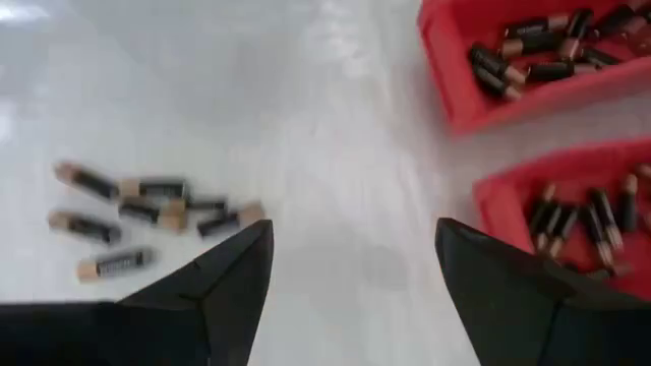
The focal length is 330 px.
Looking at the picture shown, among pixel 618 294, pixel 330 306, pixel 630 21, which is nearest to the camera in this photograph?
pixel 618 294

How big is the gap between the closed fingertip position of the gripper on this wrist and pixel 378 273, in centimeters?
14.5

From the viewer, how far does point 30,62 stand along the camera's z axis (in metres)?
0.282

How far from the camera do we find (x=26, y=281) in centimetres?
24.7

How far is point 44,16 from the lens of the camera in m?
0.290

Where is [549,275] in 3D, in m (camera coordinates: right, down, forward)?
(0.047, 0.019, 0.068)

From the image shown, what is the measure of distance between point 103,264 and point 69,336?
0.808 ft

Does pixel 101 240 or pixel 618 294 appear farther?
pixel 101 240

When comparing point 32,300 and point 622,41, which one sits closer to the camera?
point 32,300

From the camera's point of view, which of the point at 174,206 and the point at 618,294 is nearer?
the point at 618,294

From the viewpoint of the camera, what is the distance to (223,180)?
0.258 meters

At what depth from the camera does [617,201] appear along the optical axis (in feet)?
0.794

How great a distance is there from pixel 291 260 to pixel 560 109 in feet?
0.748

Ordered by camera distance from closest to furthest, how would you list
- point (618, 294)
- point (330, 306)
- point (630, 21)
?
point (618, 294)
point (330, 306)
point (630, 21)

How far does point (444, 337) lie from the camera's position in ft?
0.765

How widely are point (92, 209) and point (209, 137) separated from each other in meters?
0.106

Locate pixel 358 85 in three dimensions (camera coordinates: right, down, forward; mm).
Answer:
(28, -78, 270)

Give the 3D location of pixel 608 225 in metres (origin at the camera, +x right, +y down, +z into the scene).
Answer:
(0.204, 0.032, 0.235)

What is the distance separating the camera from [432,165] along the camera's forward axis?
0.256 m

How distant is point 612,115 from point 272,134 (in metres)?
0.272

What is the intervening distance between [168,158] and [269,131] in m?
0.083

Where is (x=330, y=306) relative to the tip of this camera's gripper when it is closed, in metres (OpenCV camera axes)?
(-0.006, 0.072, 0.130)

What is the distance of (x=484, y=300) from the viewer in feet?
0.263

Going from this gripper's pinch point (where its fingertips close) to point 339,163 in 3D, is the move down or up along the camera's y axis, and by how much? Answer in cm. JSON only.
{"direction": "up", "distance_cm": 3.3}

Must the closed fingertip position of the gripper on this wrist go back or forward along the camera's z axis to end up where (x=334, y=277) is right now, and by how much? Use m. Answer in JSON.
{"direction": "forward", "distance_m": 0.133}

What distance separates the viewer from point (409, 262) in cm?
24.3

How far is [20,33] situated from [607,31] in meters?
0.493
